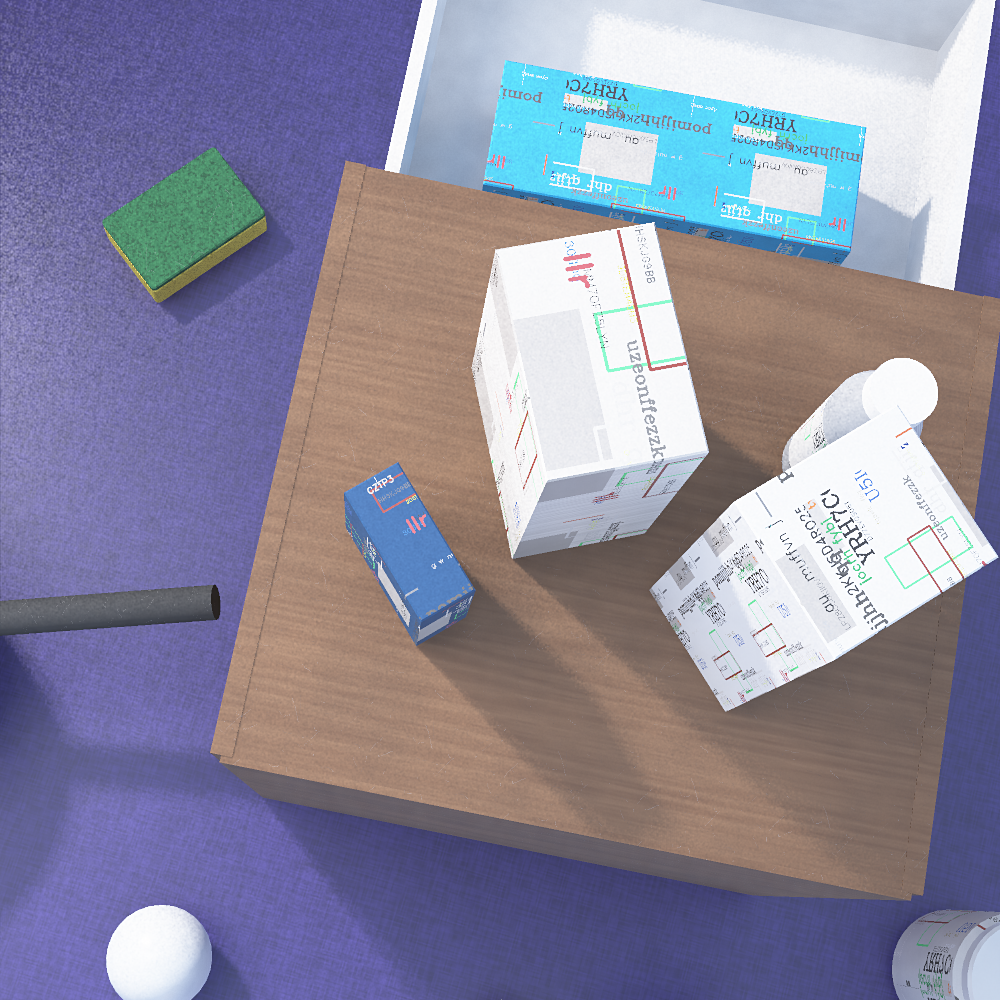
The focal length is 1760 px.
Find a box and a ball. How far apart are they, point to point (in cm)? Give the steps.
Box: pixel (677, 161), depth ≈ 97.1 cm
Ball: pixel (159, 955), depth ≈ 110.3 cm
Difference in the image plane ≈ 56.4 cm
Depth difference = 110.3 - 97.1 = 13.2 cm
Straight-line distance = √(difference in the image plane² + depth difference²) = √(56.4² + 13.2²) = 57.9 cm
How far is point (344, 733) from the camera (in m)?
0.852
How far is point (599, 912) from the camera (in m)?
1.193
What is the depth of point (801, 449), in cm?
85.6
